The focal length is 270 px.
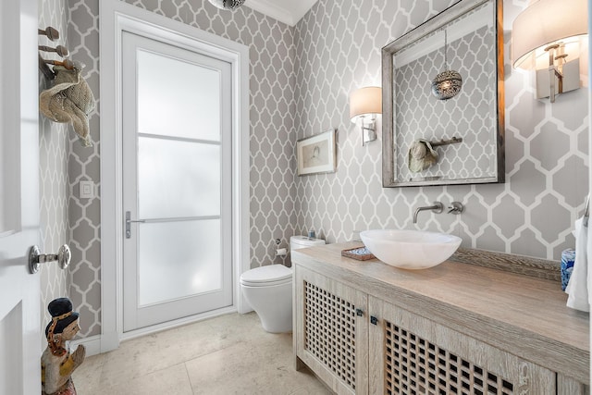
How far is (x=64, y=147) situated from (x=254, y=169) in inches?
52.2

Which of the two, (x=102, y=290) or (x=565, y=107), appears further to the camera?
(x=102, y=290)

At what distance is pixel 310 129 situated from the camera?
97.1 inches

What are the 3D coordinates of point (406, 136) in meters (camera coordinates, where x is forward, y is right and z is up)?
(1.63, 0.68, 0.37)

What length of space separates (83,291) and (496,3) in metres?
2.81

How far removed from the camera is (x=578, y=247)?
72 centimetres

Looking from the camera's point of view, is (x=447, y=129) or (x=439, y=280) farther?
(x=447, y=129)

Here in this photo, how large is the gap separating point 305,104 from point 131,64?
1.44 metres

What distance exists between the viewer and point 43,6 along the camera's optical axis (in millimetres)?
1301

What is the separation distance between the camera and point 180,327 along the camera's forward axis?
2145 mm

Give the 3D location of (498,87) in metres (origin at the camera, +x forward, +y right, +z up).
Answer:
(1.18, 0.90, 0.49)

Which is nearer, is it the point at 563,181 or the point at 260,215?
the point at 563,181

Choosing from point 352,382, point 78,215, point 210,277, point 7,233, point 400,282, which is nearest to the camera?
point 7,233

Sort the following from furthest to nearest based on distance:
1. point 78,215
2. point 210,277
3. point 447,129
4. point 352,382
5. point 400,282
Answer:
1. point 210,277
2. point 78,215
3. point 447,129
4. point 352,382
5. point 400,282

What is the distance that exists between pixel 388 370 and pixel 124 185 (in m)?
2.03

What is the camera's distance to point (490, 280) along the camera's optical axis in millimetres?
1034

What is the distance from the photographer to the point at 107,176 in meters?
1.82

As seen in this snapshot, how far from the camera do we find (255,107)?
2.45 m

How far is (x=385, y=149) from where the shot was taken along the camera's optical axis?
1.71 metres

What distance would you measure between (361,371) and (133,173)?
1.97 meters

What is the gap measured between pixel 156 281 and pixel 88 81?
4.94 feet

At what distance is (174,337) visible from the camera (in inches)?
78.4

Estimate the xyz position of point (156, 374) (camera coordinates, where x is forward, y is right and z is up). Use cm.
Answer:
(158, -83, -105)
